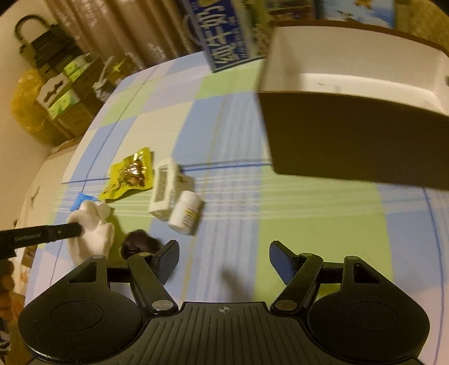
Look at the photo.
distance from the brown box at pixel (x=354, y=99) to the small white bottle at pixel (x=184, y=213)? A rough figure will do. Estimated: 208 millimetres.
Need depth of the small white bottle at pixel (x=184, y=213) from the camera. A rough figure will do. That's 240 millimetres.
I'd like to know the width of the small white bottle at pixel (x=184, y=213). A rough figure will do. That'd be about 29 millimetres.
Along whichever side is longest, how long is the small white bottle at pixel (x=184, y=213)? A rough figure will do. I'd guess 50 millimetres.
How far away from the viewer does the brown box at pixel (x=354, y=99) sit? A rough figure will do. Maybe 125 millimetres.
